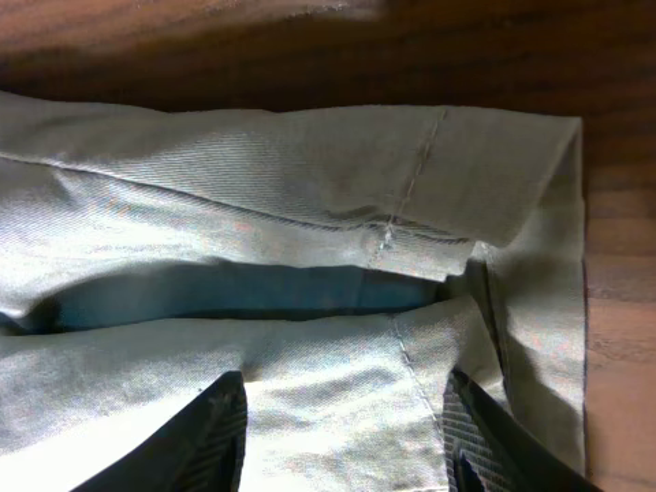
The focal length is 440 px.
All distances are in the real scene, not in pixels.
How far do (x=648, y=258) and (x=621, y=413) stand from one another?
1.92 inches

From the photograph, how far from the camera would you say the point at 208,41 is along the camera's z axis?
8.5 centimetres

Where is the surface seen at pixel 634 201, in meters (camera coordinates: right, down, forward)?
(0.055, -0.008, 0.076)

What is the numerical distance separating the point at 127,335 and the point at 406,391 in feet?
0.246

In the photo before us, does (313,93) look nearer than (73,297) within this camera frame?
Yes

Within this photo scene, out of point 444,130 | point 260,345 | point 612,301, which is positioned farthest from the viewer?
point 260,345

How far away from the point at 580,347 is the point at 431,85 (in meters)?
0.067

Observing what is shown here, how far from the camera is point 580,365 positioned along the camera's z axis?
0.329 ft

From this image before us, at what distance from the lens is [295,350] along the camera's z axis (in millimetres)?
108

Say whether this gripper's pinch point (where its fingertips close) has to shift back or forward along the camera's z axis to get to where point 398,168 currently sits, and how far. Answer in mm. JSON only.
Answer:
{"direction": "back", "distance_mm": 27}

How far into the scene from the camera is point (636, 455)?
0.115m

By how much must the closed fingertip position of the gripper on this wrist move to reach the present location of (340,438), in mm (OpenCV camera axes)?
(0, 17, 24)

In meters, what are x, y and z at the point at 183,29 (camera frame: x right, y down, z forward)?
(-0.027, -0.041, 0.085)

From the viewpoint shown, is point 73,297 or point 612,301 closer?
point 612,301

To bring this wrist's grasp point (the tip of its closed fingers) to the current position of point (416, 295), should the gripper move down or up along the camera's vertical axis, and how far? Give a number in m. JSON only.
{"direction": "up", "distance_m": 0.023}

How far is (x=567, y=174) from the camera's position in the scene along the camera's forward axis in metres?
0.076

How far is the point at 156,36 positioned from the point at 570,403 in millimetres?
126

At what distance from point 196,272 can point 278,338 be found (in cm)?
2.6

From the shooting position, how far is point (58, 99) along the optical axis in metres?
0.105

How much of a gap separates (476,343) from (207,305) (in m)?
0.067

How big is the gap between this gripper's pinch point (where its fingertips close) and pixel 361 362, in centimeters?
1.2

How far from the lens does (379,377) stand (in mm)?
104

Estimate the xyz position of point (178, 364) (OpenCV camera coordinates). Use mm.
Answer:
(-38, 30, 115)

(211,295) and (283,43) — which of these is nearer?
(283,43)

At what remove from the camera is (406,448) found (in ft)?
0.378

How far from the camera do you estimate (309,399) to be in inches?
4.43

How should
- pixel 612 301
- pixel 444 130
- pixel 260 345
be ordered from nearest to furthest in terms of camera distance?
1. pixel 444 130
2. pixel 612 301
3. pixel 260 345
